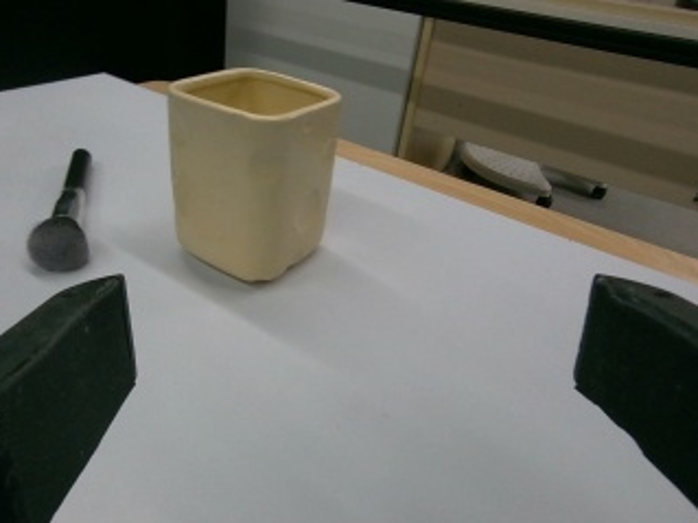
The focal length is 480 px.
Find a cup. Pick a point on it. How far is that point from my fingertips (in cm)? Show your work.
Where the fingertips would meet: at (349, 289), depth: about 11.2 cm
Cup: at (252, 119), depth: about 23.5 cm
Ahead = object depth - fingertip depth = 23.5 - 11.2 = 12.3 cm
Right of the fingertips: about -3.8 cm
Down from the fingertips: about -7.7 cm
Total distance = sqrt(ahead^2 + right^2 + down^2) = sqrt(12.3^2 + (-3.8)^2 + (-7.7)^2) = 15.0 cm
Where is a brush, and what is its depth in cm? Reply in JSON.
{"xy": [60, 252], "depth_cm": 28.7}
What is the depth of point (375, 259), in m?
0.341
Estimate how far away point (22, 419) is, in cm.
6.2
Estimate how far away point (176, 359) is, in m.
0.246
